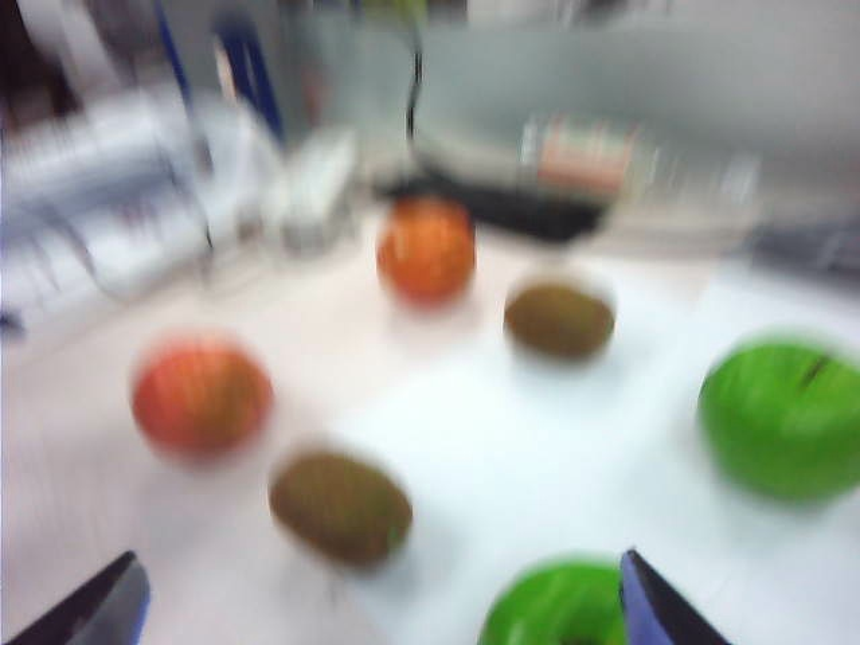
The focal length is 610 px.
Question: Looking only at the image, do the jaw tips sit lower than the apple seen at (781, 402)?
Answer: Yes.

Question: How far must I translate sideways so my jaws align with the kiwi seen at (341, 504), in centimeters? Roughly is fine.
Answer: Approximately 4 centimeters to the left.

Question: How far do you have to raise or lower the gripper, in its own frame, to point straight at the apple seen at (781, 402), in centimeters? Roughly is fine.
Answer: Go 9 centimeters down.

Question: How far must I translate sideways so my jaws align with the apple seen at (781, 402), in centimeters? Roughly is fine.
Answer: Approximately 16 centimeters to the right.

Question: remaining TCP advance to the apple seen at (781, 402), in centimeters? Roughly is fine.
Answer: About 15 centimeters, forward only.

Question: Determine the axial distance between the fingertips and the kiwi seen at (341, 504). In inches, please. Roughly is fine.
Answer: Something like 5 inches.

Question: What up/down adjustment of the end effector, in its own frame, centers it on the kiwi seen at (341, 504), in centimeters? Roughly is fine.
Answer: Move the gripper 13 centimeters down.

